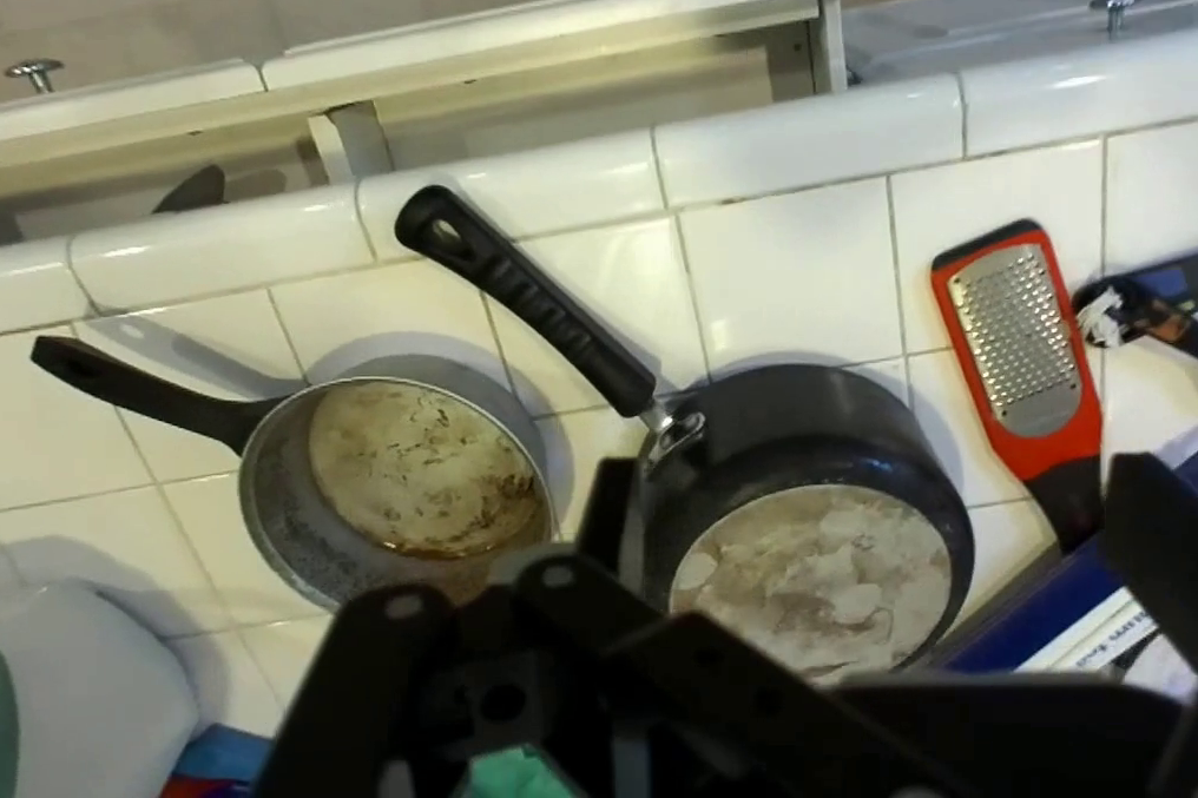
Operator: If the hand sits mid-frame, which side of it, right or left, has less room to spare because of the red grater?
Robot: Right
Operator: Starting at the red grater in the picture, which direction, right or left, leads horizontally to the round silver-grey metal saucepan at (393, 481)?
Robot: Left
Operator: Suppose a toy car drives from the round silver-grey metal saucepan straight to the photo's right side. Does it have to cross the middle of the photo?
Robot: Yes
Operator: When the pot at (796, 522) is dragged toward the photo's centre, which side of it trails, left or right?
Robot: Right
